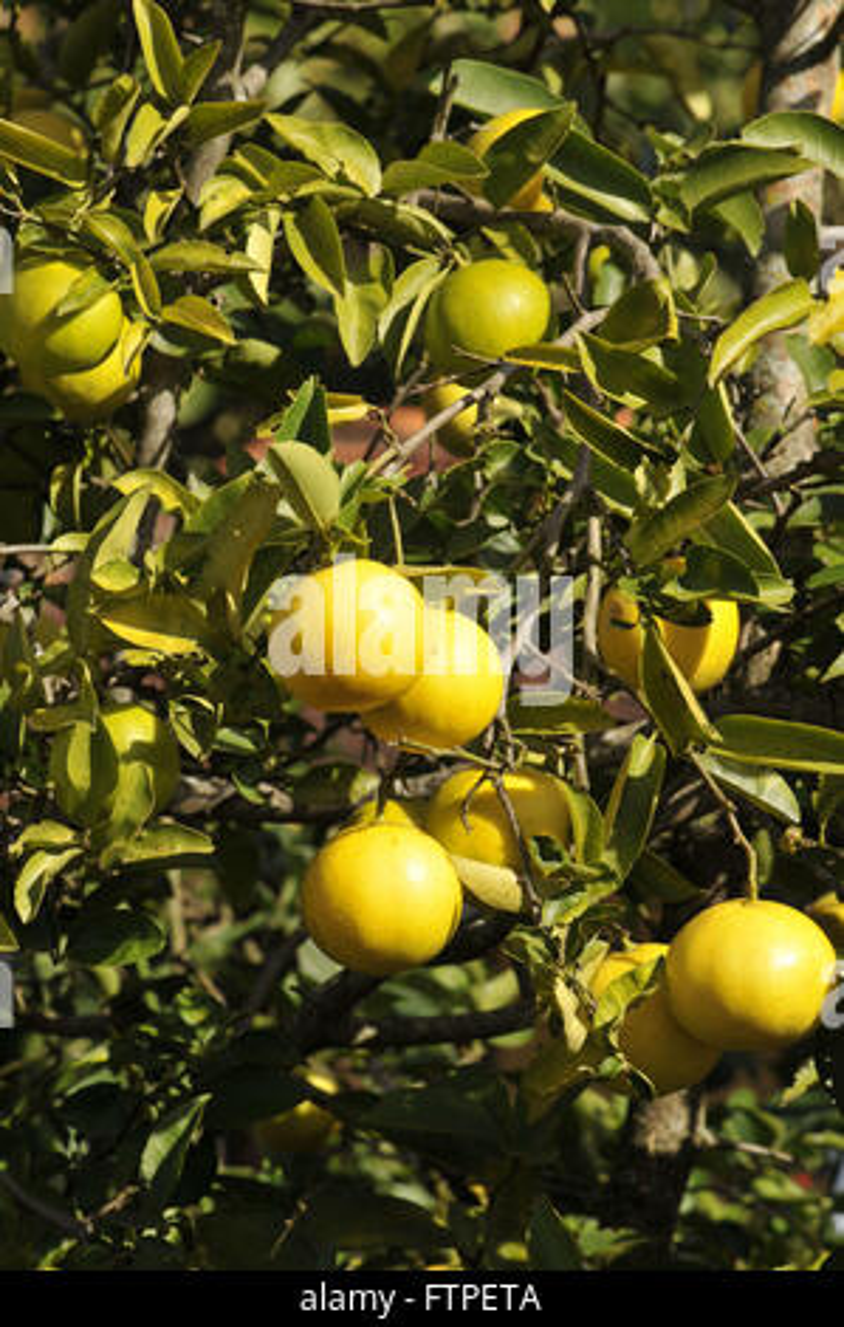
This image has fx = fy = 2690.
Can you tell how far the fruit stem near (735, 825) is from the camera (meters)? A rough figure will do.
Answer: approximately 1.24 meters
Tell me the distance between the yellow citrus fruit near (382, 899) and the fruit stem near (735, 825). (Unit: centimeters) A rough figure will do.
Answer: approximately 17 centimeters
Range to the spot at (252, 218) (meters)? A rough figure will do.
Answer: approximately 1.37 meters
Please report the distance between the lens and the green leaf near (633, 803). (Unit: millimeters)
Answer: approximately 1234 millimeters
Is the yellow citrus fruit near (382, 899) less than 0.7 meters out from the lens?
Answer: no
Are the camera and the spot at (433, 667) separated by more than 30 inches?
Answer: yes
